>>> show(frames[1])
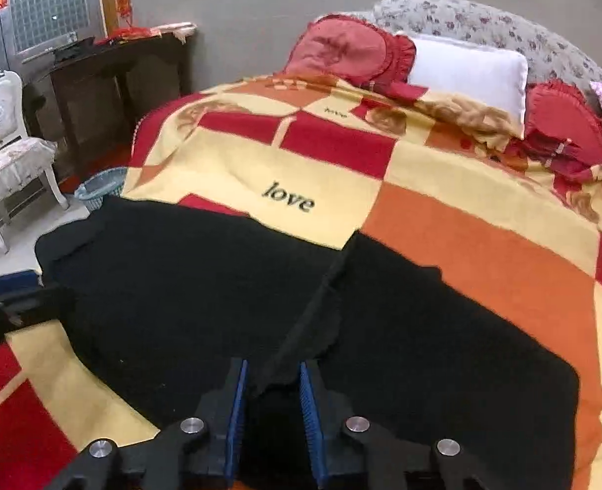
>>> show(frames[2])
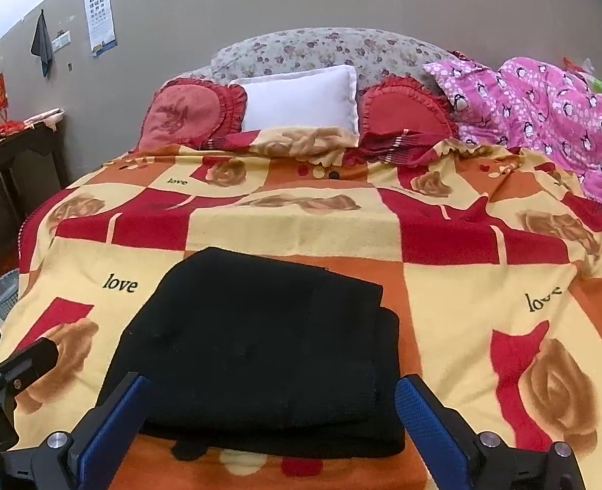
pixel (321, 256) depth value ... 32cm.
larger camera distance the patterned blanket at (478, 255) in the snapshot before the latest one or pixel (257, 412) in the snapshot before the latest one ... The patterned blanket at (478, 255) in the snapshot before the latest one.
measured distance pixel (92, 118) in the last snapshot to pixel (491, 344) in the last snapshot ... 188cm.
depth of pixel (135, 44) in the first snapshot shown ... 118cm.
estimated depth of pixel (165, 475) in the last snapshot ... 14cm.
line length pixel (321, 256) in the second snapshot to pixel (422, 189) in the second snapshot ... 47cm.
